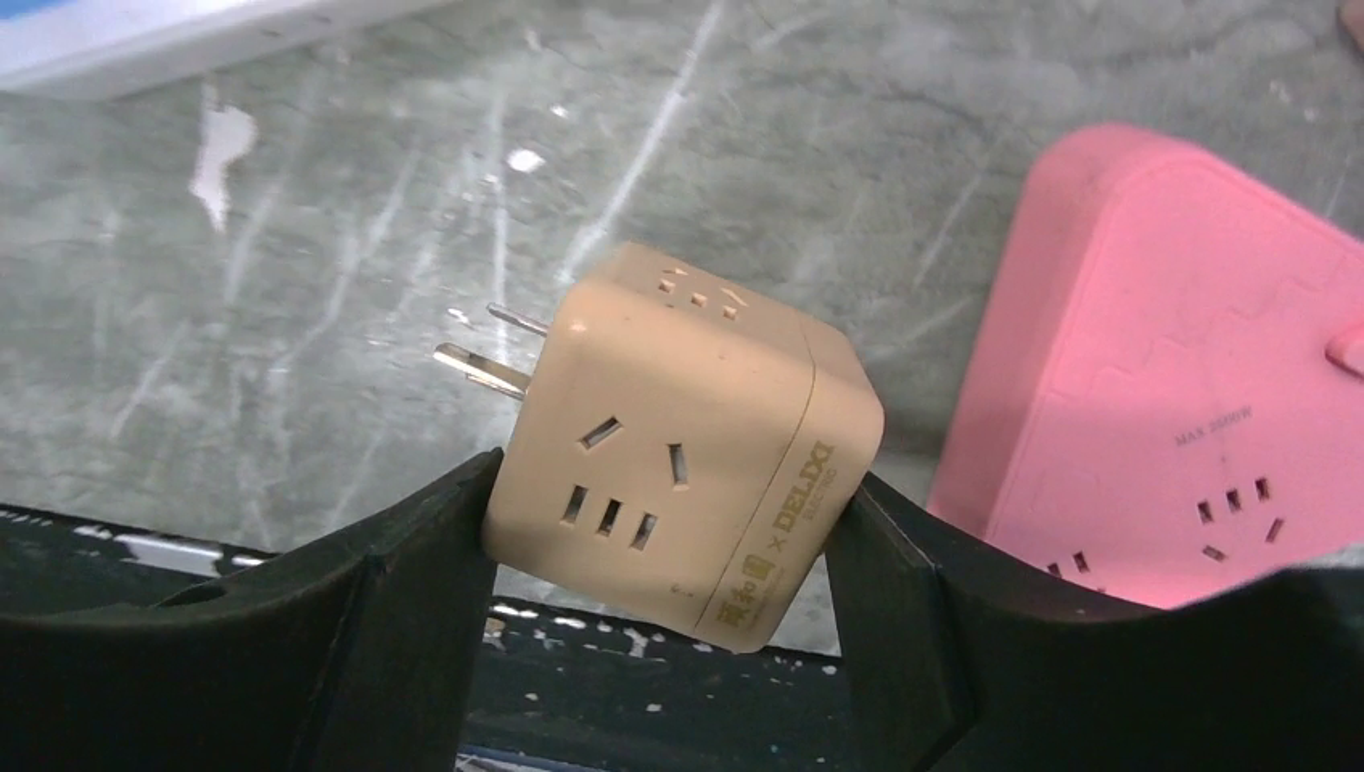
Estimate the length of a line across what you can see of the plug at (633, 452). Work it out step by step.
True size ~ 6.4 cm
Edge pixels: (575, 591), (710, 274)
Size in pixels = sqrt((710 - 575)**2 + (591 - 274)**2) = 345 px
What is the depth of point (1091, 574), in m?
0.17
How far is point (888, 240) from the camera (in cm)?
17.9
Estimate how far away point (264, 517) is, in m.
0.22
